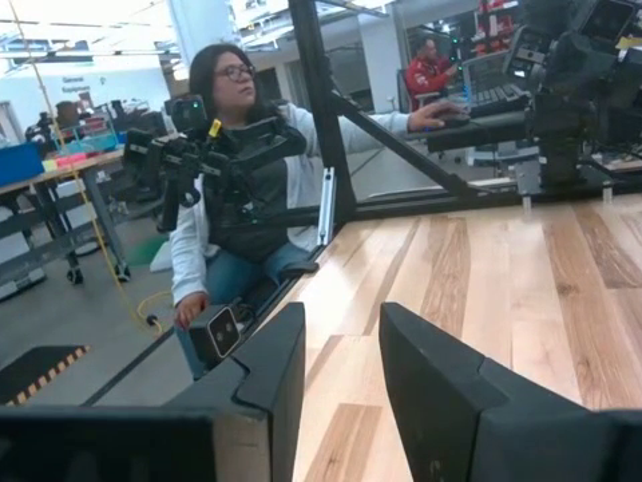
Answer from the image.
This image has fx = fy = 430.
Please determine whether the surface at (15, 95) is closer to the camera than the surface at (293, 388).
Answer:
no
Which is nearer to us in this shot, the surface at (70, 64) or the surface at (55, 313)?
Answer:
the surface at (55, 313)
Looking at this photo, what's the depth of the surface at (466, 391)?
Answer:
0.06 metres
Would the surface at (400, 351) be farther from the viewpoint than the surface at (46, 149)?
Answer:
no
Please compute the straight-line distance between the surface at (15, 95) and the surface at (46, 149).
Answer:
2.65 metres
